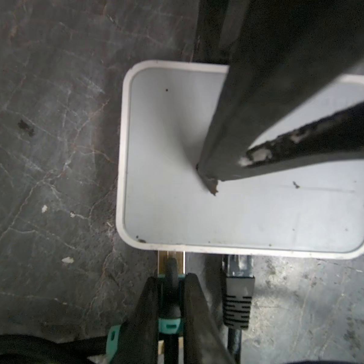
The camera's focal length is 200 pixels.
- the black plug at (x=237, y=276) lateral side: Right.
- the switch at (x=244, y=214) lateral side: Right.
